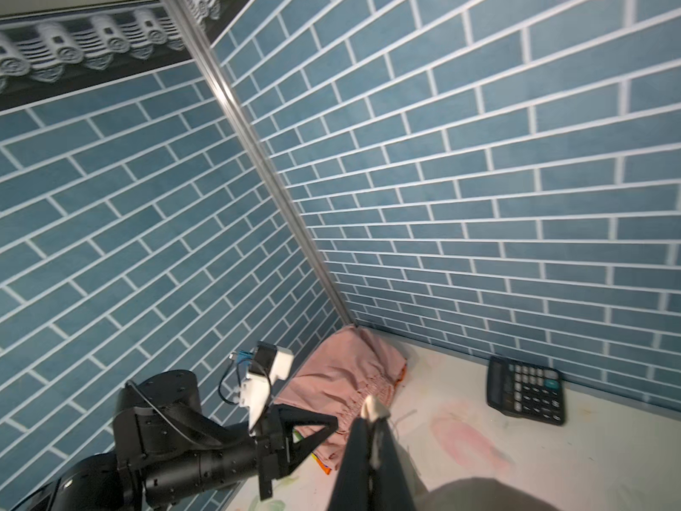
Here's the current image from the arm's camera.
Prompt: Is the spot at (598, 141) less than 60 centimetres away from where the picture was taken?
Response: yes

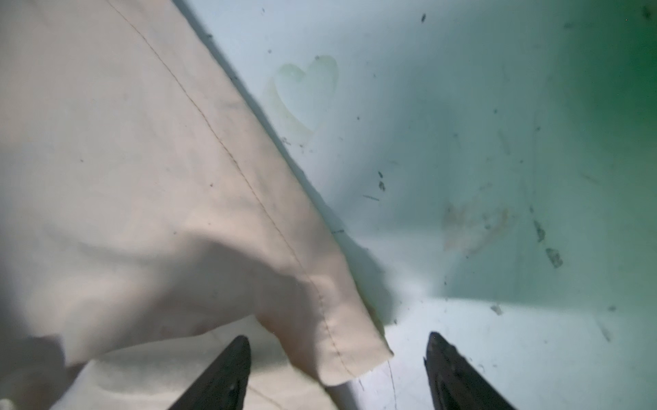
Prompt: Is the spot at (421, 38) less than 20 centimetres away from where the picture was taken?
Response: yes

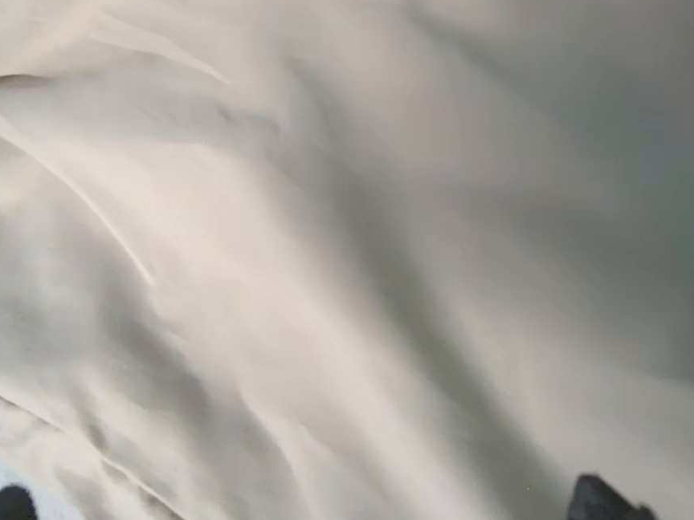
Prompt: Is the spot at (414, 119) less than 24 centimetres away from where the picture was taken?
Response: yes

